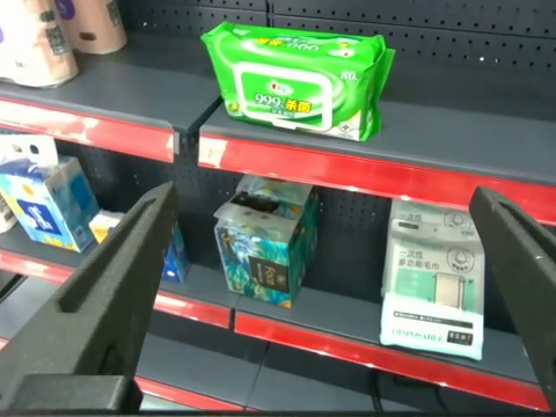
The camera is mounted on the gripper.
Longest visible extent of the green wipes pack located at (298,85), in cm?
18.6cm

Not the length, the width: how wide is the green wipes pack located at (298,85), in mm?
108mm

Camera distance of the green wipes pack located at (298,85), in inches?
15.5in

